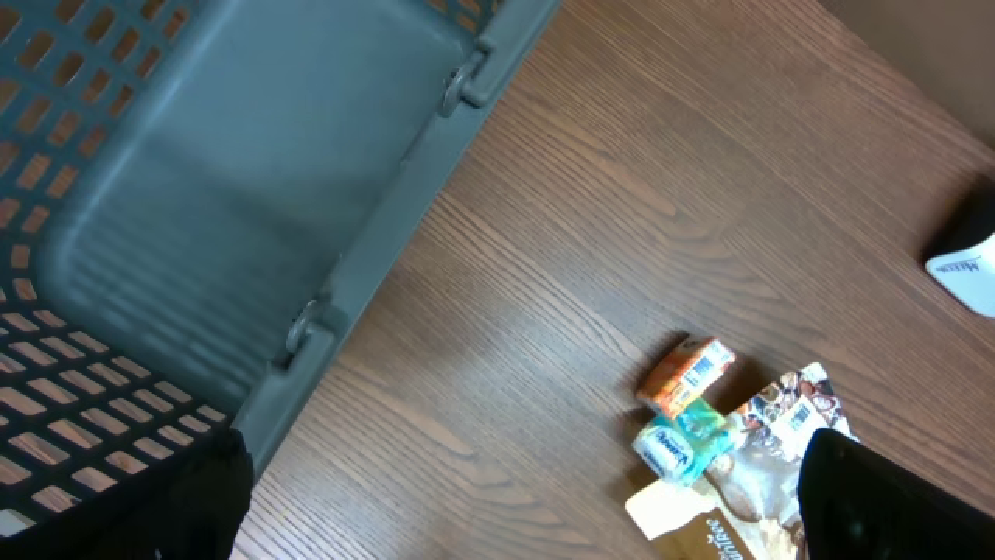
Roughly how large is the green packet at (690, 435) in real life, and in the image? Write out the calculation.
Physical size ≈ 7.0 cm
Endpoints: (653, 468), (716, 413)
Size in pixels = √((716 - 653)² + (468 - 413)²) = 84 px
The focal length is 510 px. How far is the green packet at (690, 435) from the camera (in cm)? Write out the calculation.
Depth = focal length · physical size / size in pixels = 510 · 7.0 / 84 = 42.5 cm
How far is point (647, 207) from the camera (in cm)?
46.3
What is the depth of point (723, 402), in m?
0.460
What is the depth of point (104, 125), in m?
0.376
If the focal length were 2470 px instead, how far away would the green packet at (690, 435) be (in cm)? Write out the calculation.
Depth = focal length · physical size / size in pixels = 2470 · 7.0 / 84 = 205.8 cm
